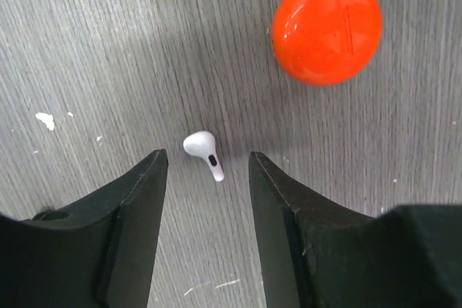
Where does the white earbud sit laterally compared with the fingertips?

0.4 cm to the left

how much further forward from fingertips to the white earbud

1.1 cm

